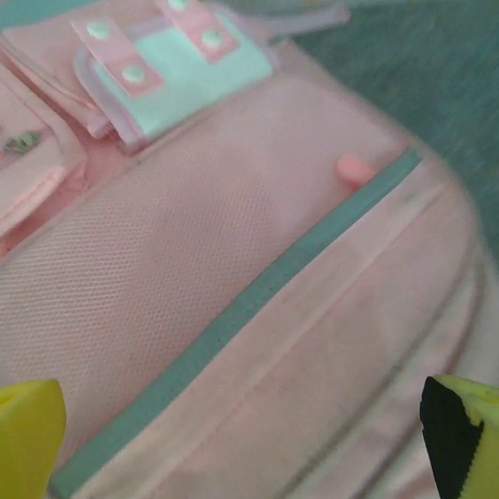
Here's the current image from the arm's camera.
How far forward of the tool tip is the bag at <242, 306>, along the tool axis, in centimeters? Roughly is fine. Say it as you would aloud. Six centimetres.
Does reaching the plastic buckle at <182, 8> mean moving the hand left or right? Left.
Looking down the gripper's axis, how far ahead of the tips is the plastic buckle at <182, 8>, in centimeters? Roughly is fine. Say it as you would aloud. Twenty-two centimetres.
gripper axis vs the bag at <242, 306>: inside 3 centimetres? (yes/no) Yes.
